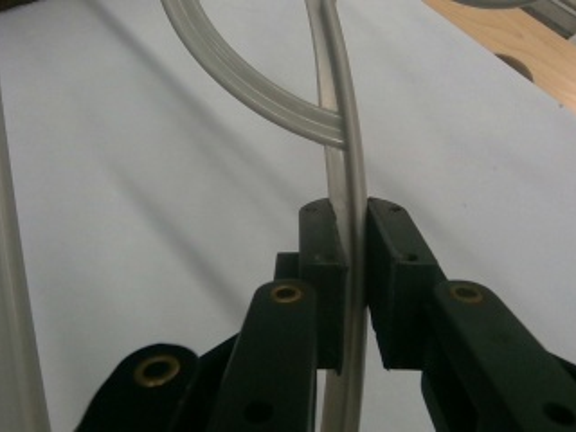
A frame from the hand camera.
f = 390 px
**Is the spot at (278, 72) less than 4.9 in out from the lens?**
No.

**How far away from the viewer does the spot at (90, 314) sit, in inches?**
It's 8.4 in away.

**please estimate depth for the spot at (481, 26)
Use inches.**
The spot at (481, 26) sits about 13.7 in away.

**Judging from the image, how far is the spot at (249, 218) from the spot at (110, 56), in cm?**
My estimate is 16.2 cm.

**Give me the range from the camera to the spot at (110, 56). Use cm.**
28.7 cm.

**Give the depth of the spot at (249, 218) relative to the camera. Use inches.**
Its depth is about 9.4 in.

